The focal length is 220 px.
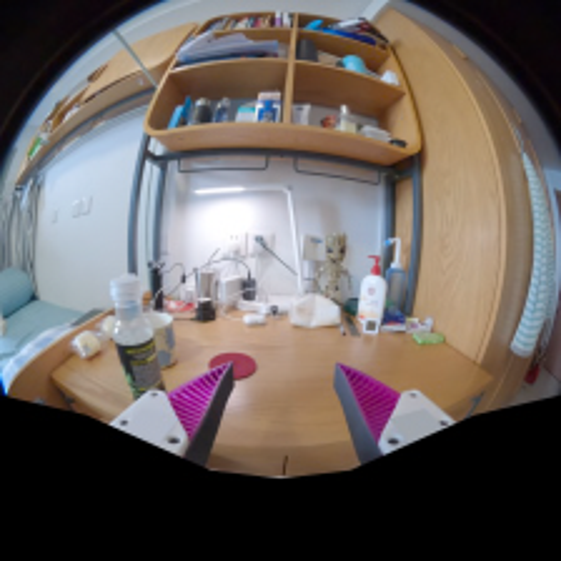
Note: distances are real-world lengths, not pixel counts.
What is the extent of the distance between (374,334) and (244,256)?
1.635ft

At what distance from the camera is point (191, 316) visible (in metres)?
0.591

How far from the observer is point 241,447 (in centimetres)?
19.4

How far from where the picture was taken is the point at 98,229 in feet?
2.286

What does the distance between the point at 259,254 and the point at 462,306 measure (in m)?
0.662

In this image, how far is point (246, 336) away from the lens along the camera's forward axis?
0.501 m

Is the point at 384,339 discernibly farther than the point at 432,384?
Yes

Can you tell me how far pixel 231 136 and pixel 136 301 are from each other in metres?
0.523

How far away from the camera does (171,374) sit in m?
0.318

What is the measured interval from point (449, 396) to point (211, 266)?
781 mm

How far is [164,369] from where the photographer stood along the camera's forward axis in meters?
0.326

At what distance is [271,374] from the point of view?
356 mm

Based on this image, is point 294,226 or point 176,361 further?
point 294,226

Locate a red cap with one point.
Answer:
[374,266]

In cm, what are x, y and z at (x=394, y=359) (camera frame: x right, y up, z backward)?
(23.9, -17.0, -39.8)

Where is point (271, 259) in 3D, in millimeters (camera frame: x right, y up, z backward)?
(-36, 71, -775)

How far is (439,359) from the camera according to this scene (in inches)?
14.59

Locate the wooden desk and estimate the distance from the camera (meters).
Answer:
(289,364), 0.391 meters

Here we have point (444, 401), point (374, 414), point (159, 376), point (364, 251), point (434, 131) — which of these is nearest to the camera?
point (374, 414)
